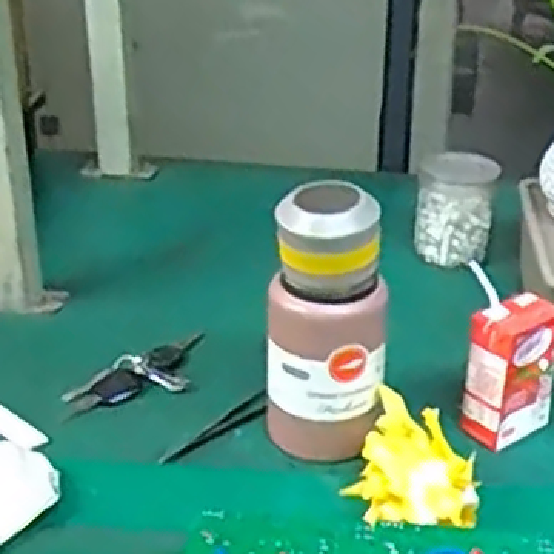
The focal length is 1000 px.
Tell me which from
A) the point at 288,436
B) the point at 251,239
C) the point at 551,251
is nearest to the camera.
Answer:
the point at 288,436

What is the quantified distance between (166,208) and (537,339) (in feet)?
1.738

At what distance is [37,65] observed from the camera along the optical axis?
2131mm

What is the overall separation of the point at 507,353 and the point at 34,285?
16.96 inches

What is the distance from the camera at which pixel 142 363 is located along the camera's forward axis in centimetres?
83.1

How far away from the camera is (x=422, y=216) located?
104.0 cm

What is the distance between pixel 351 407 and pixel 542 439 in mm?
166

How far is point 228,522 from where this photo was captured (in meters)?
0.606

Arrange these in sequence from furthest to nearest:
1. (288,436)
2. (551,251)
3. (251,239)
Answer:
(251,239) > (551,251) > (288,436)

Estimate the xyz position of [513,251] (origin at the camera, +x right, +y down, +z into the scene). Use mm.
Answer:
(251, -27, 1047)

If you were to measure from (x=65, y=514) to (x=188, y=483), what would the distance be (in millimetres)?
91

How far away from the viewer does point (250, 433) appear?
77.7 centimetres

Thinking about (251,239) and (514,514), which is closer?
(514,514)

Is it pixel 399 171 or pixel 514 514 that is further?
pixel 399 171

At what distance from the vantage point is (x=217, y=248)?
3.658ft

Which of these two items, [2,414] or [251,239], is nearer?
[2,414]

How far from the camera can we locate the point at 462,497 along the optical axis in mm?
623

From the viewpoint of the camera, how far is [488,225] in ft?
3.365

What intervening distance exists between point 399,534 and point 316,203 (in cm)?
22.9

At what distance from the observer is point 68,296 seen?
36.45 inches

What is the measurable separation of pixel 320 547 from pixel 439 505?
0.097 metres

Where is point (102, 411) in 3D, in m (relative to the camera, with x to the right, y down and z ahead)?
(-0.136, 0.105, 0.789)

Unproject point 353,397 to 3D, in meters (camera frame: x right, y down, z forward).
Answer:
(0.056, 0.088, 0.724)
